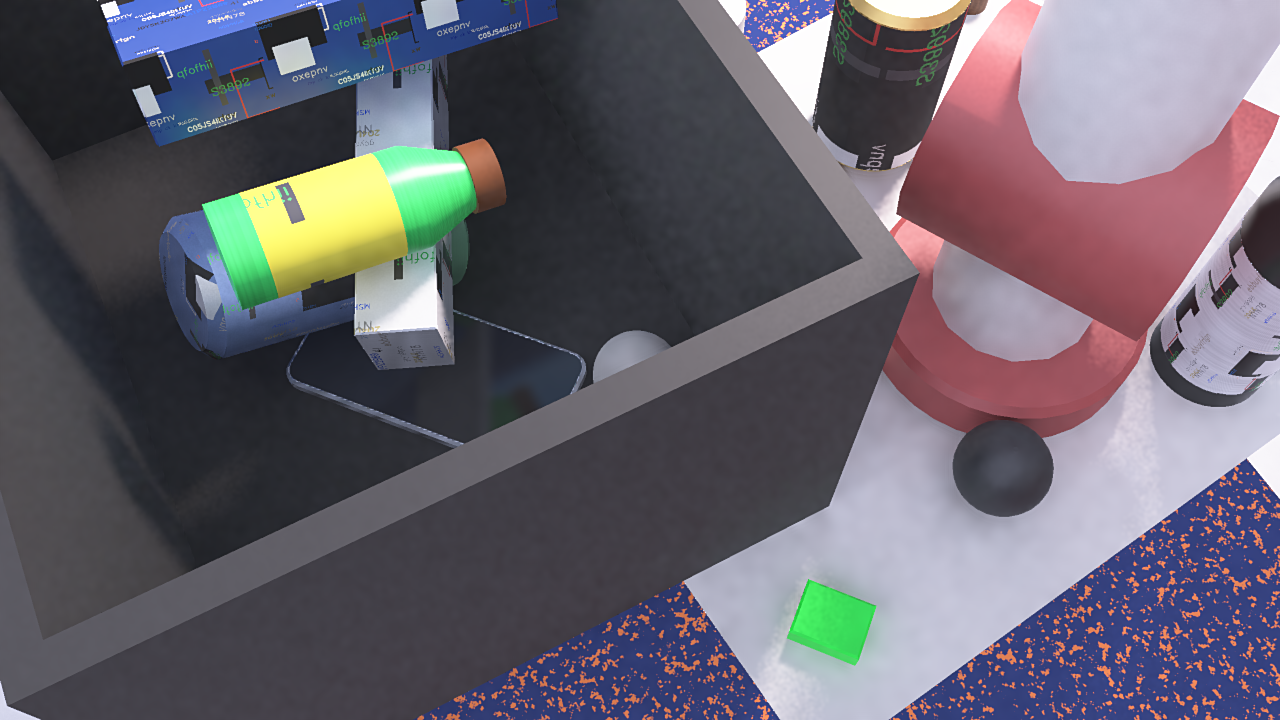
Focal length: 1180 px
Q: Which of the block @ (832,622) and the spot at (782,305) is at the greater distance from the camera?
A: I'd go with the block @ (832,622).
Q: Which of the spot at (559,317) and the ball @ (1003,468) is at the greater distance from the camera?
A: I'd go with the spot at (559,317).
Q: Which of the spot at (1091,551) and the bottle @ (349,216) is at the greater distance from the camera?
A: I'd go with the spot at (1091,551).
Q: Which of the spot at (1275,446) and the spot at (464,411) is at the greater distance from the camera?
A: I'd go with the spot at (1275,446).
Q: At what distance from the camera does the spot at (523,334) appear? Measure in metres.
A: About 0.616 m from the camera.
